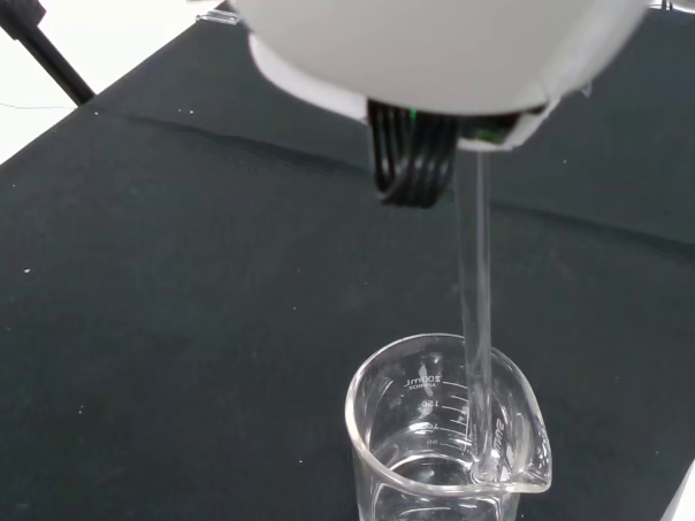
**Question:** Going by depth from the camera, is the point at <628, 396> the nearer one relative to the point at <177, 137>?
A. No
B. Yes
**Answer:** B. Yes

**Question:** Looking at this photo, what's the depth of the point at <535, 414>?
A. 54 centimetres
B. 24 centimetres
C. 81 centimetres
D. 36 centimetres
**Answer:** B. 24 centimetres

**Question:** Kindly provide the distance between the point at <285, 434> and the point at <177, 137>.
A. 73 centimetres
B. 29 centimetres
C. 116 centimetres
D. 46 centimetres
**Answer:** B. 29 centimetres

